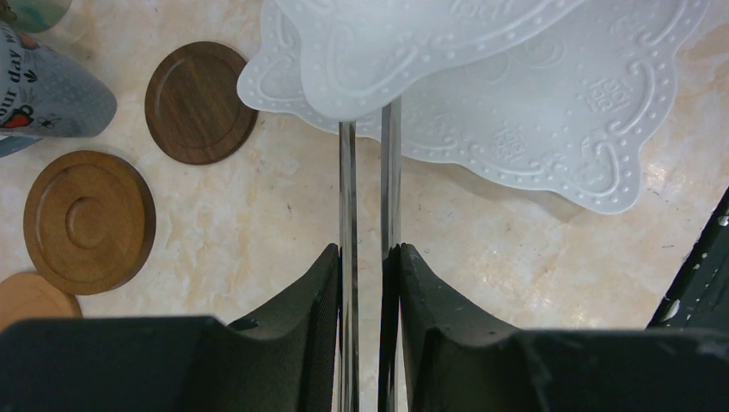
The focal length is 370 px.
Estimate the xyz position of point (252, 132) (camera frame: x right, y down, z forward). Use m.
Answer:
(-0.085, -0.052, 0.265)

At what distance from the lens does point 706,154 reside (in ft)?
0.697

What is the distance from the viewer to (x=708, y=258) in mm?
210

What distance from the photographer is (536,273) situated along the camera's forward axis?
22.8 cm

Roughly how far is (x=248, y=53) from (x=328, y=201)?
123 mm

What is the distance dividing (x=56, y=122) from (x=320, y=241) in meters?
0.192

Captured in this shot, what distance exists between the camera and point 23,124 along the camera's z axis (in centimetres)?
22.7

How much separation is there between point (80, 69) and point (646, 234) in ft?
1.273

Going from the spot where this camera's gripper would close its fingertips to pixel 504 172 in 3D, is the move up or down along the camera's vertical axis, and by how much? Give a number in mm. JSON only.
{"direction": "up", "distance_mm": 39}

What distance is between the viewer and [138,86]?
28.4 centimetres

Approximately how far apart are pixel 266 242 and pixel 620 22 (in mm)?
260

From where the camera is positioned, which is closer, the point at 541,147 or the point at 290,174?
the point at 541,147

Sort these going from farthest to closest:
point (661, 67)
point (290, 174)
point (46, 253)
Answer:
point (46, 253)
point (290, 174)
point (661, 67)

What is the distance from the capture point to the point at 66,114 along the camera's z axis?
24.6cm

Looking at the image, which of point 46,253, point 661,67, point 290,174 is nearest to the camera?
point 661,67

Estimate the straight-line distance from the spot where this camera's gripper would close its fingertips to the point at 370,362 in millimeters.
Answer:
129

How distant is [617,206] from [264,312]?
197 millimetres

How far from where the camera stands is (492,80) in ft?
0.755

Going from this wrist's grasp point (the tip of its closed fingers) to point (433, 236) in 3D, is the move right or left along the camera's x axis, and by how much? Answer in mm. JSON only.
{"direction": "right", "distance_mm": 41}

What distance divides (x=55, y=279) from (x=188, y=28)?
21.7 centimetres

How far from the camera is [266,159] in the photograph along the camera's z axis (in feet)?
0.862

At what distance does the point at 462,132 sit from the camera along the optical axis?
0.228 m

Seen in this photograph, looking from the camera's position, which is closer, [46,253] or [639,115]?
[639,115]

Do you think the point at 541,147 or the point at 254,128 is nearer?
the point at 541,147

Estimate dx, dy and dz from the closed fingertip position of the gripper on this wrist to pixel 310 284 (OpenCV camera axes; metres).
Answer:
(-0.016, 0.002, -0.048)

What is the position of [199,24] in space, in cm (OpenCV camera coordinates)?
(-12.8, -13.6, 27.5)

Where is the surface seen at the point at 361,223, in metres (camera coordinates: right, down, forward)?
(-0.006, 0.012, 0.250)
